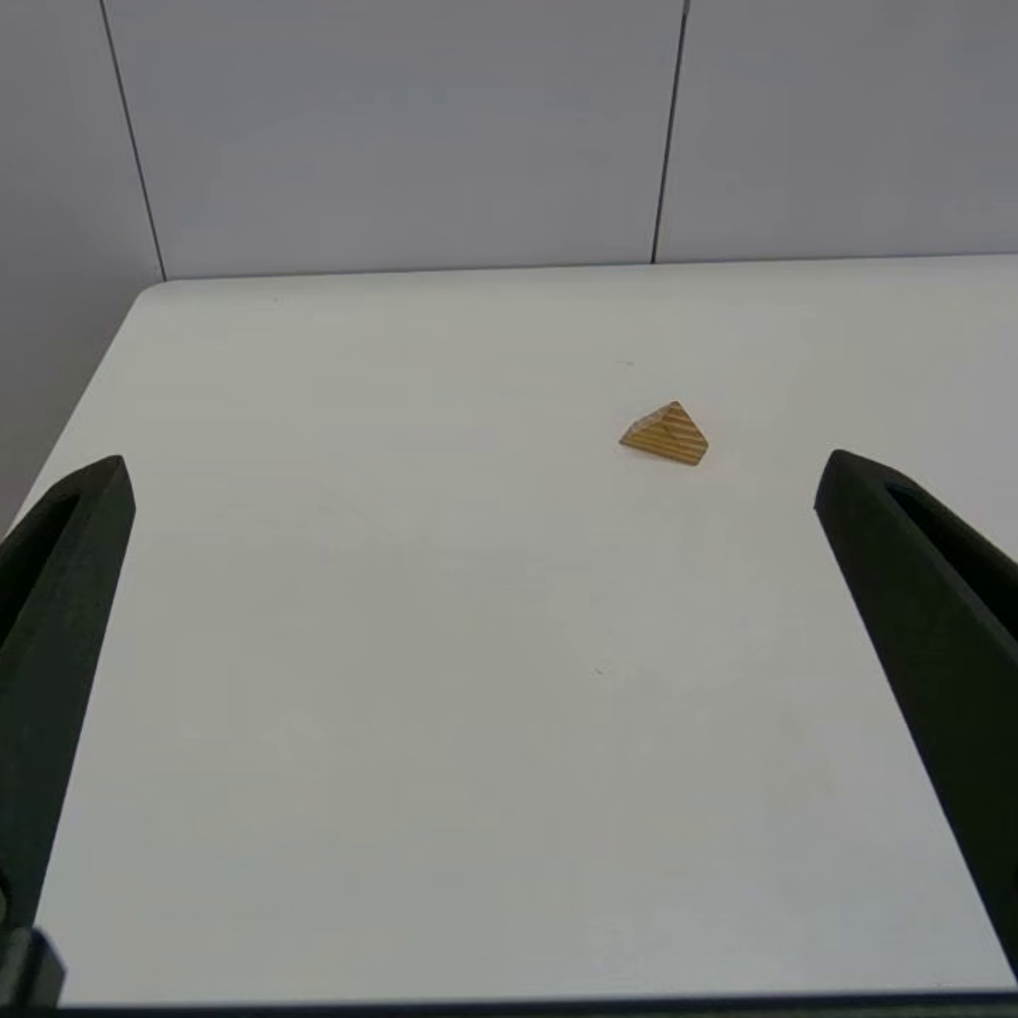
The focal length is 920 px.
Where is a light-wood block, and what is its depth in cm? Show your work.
Location: (669, 436)
Opposite edges: (640, 420), (706, 440)
Span in pixels = √((706 - 640)² + (440 - 420)²) = 69 px
Real span ≈ 4.0 cm
Distance from the camera = focal length · real span / span in pixels = 920 · 4.0 / 69 = 53.3 cm
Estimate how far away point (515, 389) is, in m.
0.59
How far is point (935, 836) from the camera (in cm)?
34.7
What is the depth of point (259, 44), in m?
0.62
